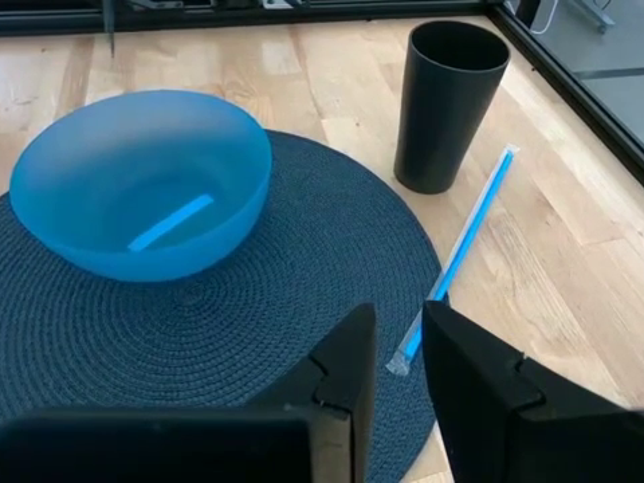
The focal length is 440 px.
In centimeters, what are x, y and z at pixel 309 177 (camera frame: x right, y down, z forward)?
(-1.1, -5.8, 40.0)

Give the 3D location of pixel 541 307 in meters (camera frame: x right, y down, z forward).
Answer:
(0.170, 0.052, 0.324)

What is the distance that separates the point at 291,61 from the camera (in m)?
0.528

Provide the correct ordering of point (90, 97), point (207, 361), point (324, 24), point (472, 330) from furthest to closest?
1. point (324, 24)
2. point (90, 97)
3. point (207, 361)
4. point (472, 330)

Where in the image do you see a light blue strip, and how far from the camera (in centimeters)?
(172,220), 36.6 centimeters

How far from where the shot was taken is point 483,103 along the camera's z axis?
32.1cm

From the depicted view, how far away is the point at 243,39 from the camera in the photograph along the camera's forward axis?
55.4 centimetres

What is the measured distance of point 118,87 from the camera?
48.1 centimetres

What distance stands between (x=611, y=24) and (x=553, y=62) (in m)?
2.571

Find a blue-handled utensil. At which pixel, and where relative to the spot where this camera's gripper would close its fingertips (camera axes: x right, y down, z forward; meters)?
[464,244], offset (0.101, -0.016, 0.247)

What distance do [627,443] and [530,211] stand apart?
0.392 meters

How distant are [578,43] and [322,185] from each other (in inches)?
103.36

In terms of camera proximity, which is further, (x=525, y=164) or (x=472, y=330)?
(x=525, y=164)

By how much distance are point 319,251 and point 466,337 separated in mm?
271

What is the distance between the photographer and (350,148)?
43.3 cm

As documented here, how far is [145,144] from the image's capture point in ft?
1.208

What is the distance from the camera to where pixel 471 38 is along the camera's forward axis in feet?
1.109

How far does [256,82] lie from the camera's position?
19.59 inches

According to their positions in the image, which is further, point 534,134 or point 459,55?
point 534,134
